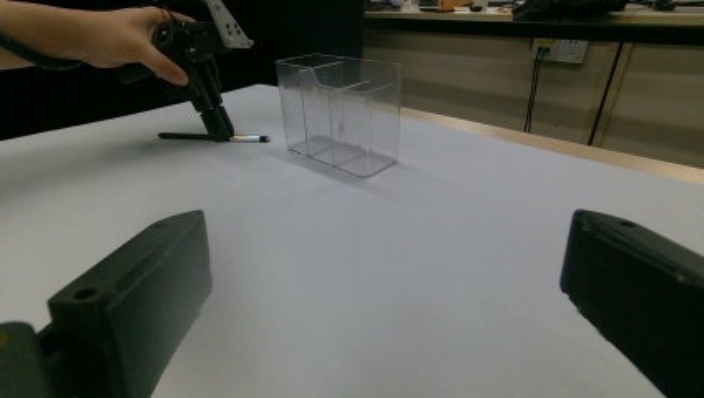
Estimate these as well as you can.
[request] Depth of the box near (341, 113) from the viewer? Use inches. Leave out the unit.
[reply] 13.4
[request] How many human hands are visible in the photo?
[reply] One hand
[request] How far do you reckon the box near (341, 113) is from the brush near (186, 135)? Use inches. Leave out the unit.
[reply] 9.7
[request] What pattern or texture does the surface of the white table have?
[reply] Plain and smooth
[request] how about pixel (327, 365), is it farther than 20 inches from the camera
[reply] no
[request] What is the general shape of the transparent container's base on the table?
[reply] Rectangular
